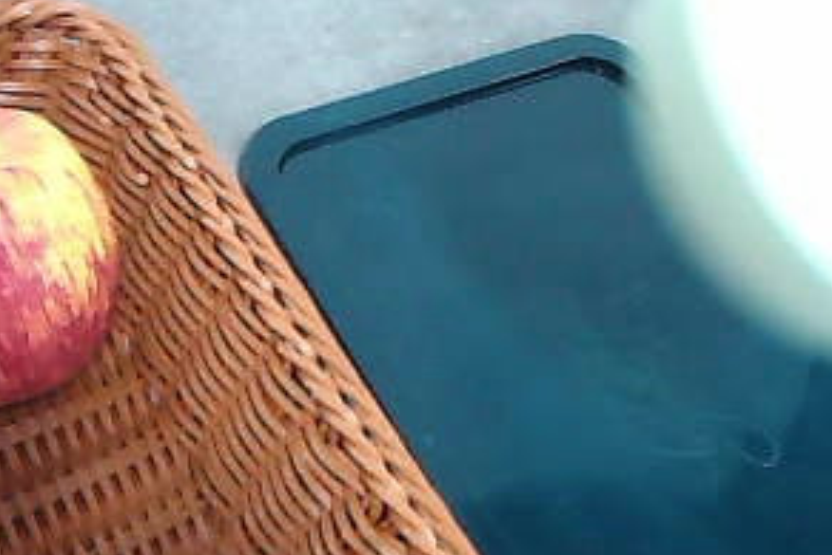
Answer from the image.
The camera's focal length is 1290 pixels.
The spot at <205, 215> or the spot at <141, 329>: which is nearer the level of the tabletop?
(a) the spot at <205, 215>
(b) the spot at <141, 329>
(b)
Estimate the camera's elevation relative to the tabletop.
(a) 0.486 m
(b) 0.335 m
(b)
